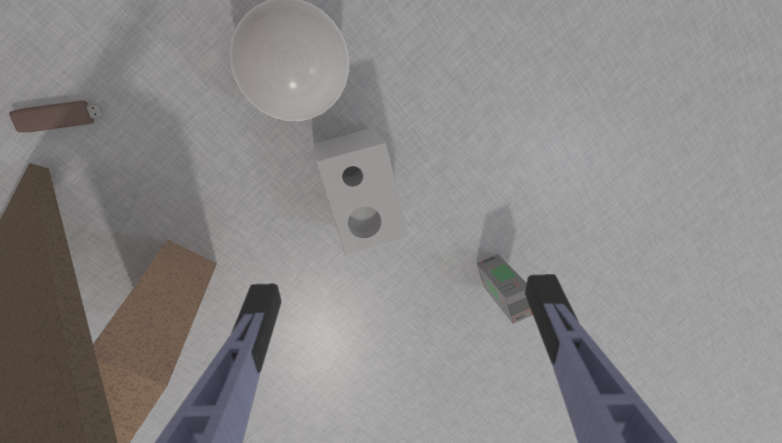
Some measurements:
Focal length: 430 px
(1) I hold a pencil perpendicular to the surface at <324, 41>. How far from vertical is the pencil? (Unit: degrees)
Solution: 39
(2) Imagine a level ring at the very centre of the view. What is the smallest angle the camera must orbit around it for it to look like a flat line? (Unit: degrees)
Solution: 67
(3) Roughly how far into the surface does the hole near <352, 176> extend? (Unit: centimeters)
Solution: 2.5
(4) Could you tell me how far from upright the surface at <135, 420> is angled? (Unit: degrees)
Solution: 90
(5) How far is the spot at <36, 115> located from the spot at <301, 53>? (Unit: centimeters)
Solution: 17.3
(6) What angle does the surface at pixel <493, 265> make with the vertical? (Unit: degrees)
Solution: 0
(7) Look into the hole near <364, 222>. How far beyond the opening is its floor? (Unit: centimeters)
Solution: 1.1
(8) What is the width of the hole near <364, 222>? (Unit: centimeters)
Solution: 2.1
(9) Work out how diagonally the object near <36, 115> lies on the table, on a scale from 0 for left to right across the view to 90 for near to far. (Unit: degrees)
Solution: 7
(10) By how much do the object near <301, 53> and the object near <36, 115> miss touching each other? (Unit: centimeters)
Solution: 9.2
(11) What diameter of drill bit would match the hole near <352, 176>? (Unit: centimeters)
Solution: 1.3
